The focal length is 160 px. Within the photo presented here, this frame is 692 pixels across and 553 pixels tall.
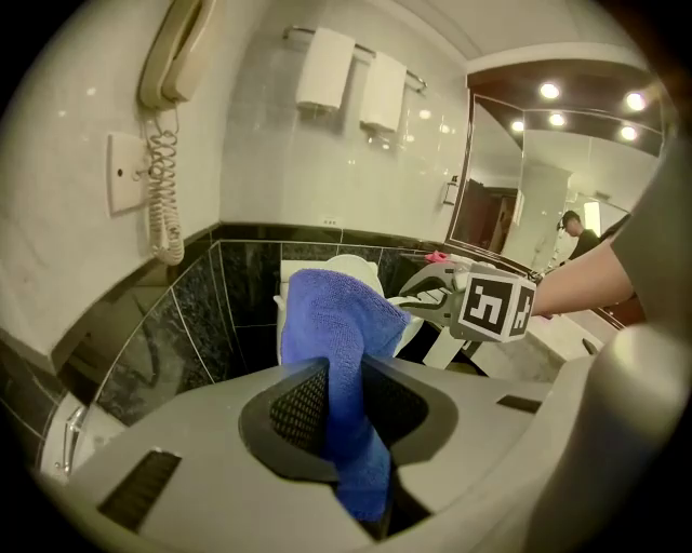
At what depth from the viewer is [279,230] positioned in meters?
0.572

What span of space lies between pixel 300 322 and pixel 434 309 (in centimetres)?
22.4

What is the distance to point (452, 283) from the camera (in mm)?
207

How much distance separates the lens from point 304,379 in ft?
0.233

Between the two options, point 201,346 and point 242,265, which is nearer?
point 201,346

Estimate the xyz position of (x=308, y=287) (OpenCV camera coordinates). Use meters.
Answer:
(-0.022, 0.008, 0.106)

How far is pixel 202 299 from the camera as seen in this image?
0.360m

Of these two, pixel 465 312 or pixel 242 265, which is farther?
pixel 242 265

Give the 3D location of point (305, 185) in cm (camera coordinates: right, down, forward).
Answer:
(-13.2, -32.5, 53.5)

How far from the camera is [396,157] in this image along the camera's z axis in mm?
598

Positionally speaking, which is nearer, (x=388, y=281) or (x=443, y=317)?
(x=443, y=317)

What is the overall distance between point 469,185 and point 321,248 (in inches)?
38.76

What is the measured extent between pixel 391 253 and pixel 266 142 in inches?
28.23

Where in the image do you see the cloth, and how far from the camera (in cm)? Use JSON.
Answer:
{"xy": [330, 325], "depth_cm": 9.8}

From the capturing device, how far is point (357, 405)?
90mm

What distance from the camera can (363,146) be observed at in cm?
53.6

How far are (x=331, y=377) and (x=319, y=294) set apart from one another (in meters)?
0.053

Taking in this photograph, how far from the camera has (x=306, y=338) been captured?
0.101 m
